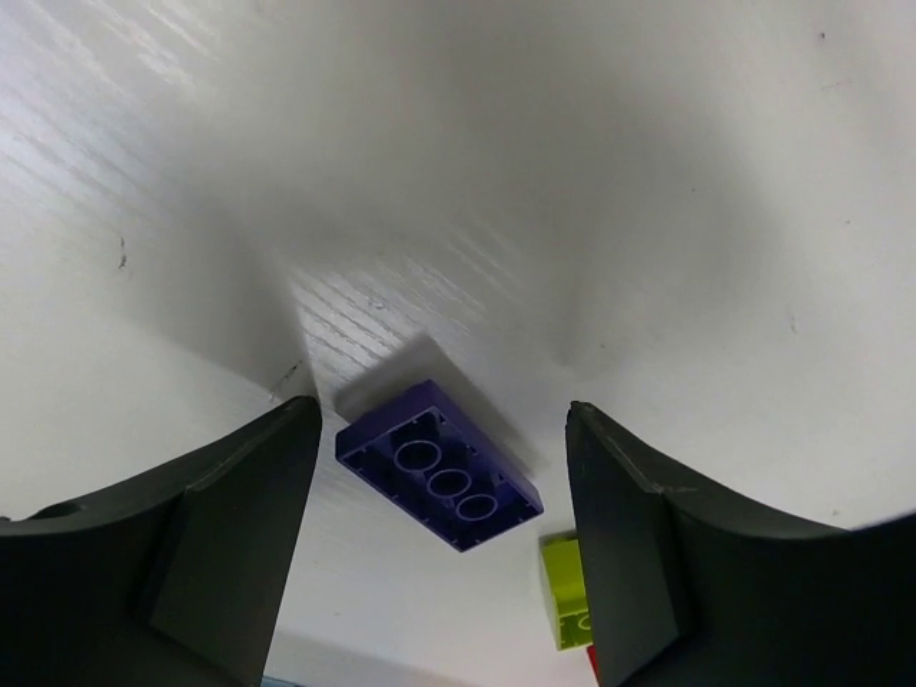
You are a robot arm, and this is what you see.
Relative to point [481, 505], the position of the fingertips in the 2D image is higher.
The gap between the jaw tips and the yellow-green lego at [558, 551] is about 91 mm.
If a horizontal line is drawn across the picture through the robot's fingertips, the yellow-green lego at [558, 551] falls below it.
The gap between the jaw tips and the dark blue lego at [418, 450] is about 13 mm.
